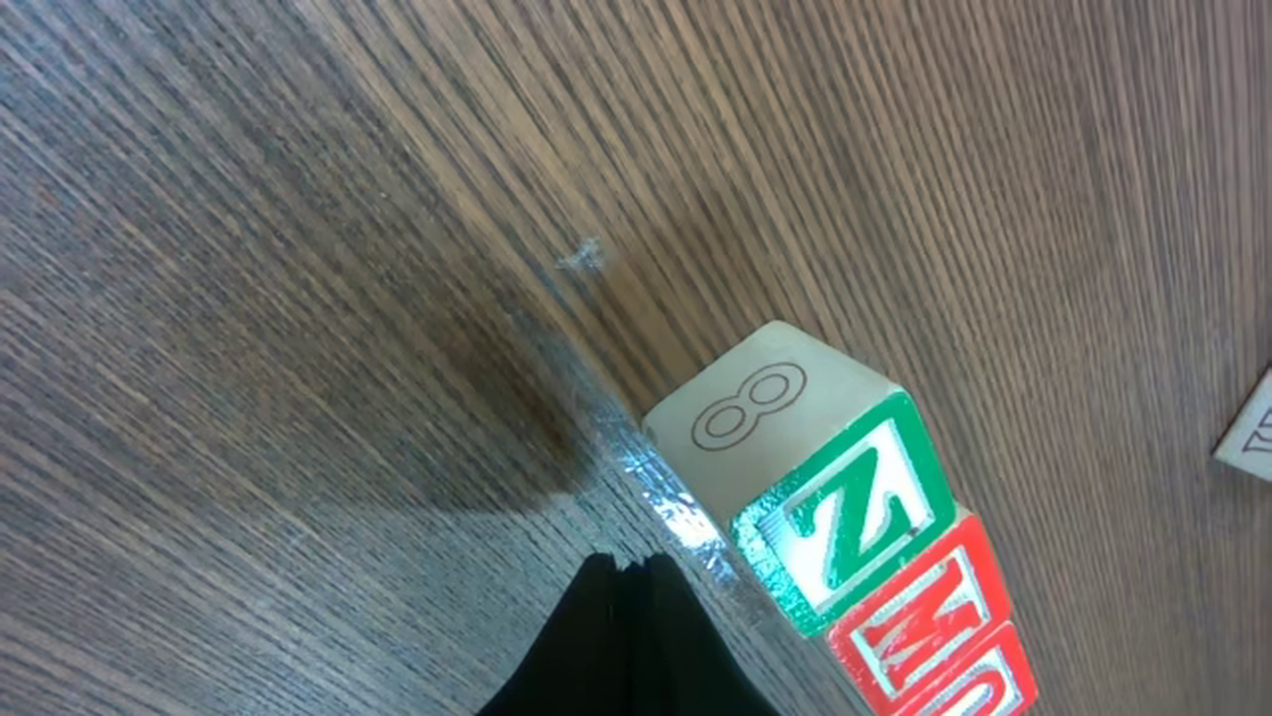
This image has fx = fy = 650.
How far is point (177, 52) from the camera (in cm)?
7.0
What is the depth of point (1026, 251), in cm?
12.6
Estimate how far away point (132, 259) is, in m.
0.074
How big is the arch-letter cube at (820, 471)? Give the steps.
Physical size: about 4.0 cm
Edge pixels: (729, 352), (895, 567)
Size in pixels = sqrt((895 - 729)^2 + (567 - 352)^2) = 272 px
